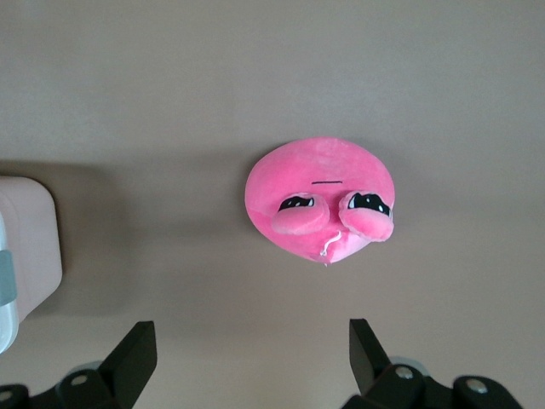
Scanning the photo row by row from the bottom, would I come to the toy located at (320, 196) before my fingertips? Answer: No
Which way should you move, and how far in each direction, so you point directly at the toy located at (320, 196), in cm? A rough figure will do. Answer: Right: 6 centimetres; up: 5 centimetres
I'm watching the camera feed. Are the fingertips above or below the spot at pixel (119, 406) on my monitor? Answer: Above
